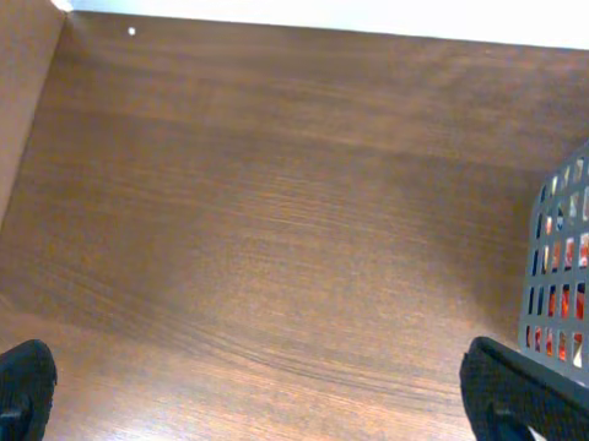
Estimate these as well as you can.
Q: Tell me the distance between the camera and point (504, 48).
a: 79cm b: 48cm c: 130cm d: 213cm
A: b
Q: Depth reading at point (19, 74)?
a: 82cm b: 50cm
A: b
Q: is point (203, 216) further away than 22cm from cam
a: No b: Yes
A: b
Q: Please give distance of point (142, 304) from point (504, 48).
a: 97cm b: 53cm c: 180cm
A: b
Q: How far back from the lens is point (46, 146)?
a: 28cm b: 8cm c: 52cm d: 15cm
A: c
Q: Range to point (104, 354)?
a: 70cm b: 46cm
A: b
